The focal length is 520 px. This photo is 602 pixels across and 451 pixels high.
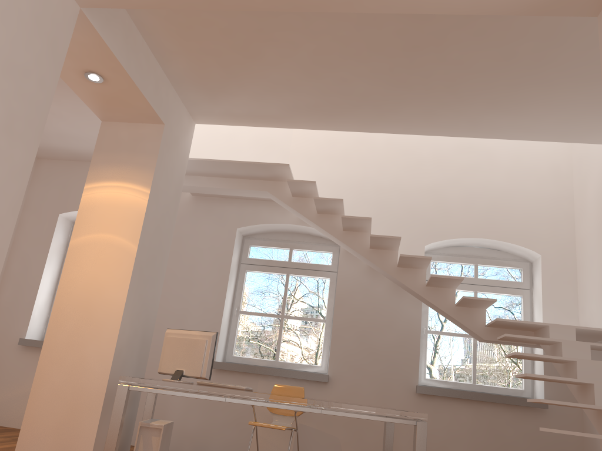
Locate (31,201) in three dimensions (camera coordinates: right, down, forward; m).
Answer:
(-3.59, -0.32, 6.95)

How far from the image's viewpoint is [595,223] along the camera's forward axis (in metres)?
5.47

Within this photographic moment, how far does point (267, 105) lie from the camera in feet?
16.6

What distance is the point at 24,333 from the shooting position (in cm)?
638

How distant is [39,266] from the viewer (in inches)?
261

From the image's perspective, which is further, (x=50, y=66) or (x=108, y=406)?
(x=108, y=406)

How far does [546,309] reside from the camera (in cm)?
577

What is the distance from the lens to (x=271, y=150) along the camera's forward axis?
6781 millimetres

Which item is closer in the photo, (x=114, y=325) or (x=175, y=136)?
(x=114, y=325)

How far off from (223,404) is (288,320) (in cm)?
247

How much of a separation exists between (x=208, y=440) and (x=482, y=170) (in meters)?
4.49

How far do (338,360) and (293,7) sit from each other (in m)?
3.94

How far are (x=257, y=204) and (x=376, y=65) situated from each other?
2.78 meters

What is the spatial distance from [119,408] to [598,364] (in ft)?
11.7

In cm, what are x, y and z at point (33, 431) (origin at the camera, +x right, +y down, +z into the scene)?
(-209, 161, 409)

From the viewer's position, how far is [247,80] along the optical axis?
4.70 meters

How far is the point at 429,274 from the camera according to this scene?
637cm

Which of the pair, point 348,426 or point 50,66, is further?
point 348,426

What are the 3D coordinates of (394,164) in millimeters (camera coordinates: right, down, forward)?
(1173, -769, 6523)

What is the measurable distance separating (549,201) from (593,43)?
2766mm

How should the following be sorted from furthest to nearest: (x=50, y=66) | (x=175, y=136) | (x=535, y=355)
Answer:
(x=175, y=136) > (x=535, y=355) > (x=50, y=66)

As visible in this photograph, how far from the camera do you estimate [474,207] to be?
245 inches

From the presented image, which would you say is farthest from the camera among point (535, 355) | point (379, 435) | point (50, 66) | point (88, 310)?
point (379, 435)
